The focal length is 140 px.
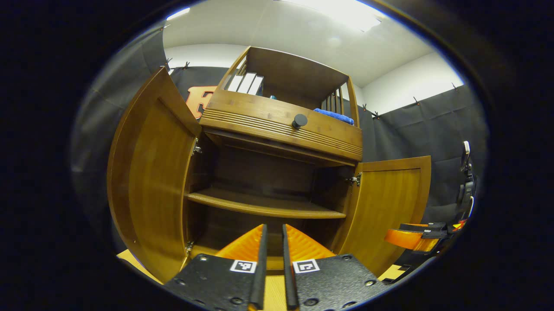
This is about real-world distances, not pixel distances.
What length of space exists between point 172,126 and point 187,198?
244 mm

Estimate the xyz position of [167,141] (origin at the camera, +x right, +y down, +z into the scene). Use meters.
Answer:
(-0.197, -0.032, 0.198)

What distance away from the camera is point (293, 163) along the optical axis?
75.3cm

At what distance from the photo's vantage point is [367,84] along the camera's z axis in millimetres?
1647

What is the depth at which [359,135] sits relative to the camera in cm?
44.8

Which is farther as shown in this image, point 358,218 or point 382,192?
point 358,218

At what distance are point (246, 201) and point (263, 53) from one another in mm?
838

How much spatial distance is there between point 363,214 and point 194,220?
574mm

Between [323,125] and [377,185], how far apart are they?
0.281 metres

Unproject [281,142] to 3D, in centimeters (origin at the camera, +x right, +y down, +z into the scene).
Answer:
(1.9, -4.9, 39.9)

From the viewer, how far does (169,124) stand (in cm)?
18.9

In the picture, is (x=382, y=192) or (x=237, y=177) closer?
(x=382, y=192)

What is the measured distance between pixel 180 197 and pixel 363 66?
2.495 meters

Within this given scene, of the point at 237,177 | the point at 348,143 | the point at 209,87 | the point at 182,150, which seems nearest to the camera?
the point at 182,150

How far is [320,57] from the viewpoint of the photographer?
4.673 feet

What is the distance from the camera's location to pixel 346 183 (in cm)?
48.2

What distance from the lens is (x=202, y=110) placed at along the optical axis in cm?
74.4

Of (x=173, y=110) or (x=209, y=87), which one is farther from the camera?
(x=209, y=87)

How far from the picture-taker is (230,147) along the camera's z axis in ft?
2.208

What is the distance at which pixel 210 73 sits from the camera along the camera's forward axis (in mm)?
806

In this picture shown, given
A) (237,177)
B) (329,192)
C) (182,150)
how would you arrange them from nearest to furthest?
(182,150), (329,192), (237,177)

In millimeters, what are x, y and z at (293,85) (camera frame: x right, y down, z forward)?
(122, -534, 795)

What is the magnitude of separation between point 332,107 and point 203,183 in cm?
81.9
